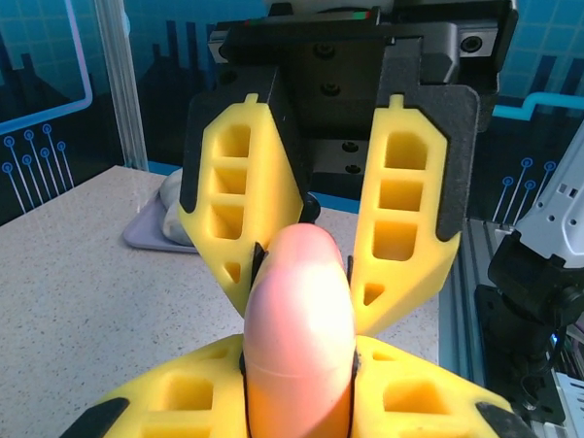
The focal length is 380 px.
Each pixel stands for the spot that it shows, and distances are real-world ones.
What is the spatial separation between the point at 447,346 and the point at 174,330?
33.5 centimetres

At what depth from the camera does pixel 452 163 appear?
0.092 m

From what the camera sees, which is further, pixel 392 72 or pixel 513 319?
pixel 513 319

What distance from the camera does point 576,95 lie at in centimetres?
57.8

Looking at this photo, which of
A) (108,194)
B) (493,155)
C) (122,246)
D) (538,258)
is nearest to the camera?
(538,258)

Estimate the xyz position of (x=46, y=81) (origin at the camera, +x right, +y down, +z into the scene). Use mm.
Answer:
(-433, -243, 664)

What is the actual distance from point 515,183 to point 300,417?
728 millimetres

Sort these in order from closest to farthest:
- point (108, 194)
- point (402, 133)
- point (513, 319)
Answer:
1. point (402, 133)
2. point (513, 319)
3. point (108, 194)

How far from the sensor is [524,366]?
1.355ft

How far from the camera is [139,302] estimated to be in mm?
494

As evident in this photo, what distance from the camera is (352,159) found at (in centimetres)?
15.5

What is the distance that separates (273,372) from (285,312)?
1.0 cm

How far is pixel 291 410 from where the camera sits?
63 mm

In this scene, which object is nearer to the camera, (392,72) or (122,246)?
(392,72)

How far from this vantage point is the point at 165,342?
0.442m

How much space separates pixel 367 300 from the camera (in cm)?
9.9

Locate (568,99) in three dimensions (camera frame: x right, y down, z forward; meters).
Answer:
(0.434, -0.187, 0.583)

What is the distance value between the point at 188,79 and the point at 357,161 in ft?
2.349

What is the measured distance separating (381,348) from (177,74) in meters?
0.811

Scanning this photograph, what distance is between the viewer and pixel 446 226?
9.1 cm

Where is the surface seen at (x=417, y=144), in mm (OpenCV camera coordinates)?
(32, -19, 97)

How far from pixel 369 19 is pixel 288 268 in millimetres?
80

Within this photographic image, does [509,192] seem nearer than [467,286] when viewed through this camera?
No
